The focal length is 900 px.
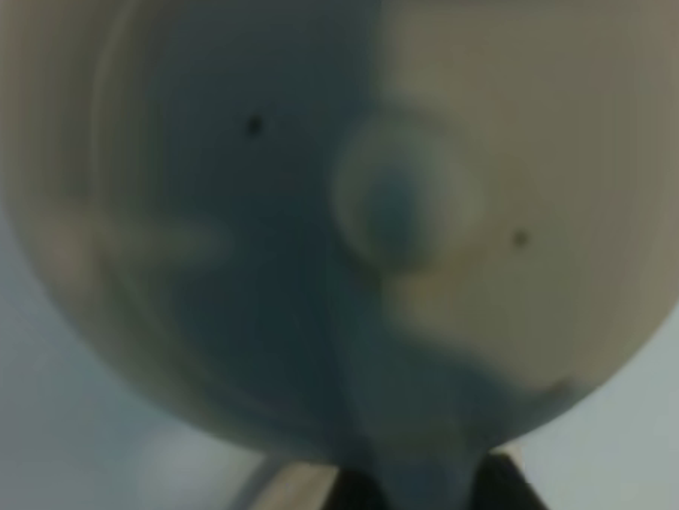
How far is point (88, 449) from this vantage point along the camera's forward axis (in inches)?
7.30

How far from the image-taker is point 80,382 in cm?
17.9

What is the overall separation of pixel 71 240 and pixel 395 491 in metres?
0.084

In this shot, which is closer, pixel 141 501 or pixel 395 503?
pixel 395 503

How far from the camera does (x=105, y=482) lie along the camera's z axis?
0.627 ft

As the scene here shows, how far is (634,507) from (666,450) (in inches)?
0.97

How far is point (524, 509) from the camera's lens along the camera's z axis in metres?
0.098

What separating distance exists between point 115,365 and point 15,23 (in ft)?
0.220

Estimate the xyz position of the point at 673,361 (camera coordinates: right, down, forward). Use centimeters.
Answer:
(12.0, 3.8, 32.0)

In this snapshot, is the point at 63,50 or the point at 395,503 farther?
the point at 63,50

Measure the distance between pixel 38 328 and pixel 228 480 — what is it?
6.4cm

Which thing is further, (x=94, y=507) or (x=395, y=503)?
(x=94, y=507)

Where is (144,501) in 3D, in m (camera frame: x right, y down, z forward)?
(-0.042, 0.054, 0.199)

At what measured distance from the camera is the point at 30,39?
0.151m

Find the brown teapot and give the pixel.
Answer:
(202, 208)

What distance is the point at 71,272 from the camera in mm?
166

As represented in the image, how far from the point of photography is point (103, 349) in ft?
0.580

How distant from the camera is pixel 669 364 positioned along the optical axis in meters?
0.320
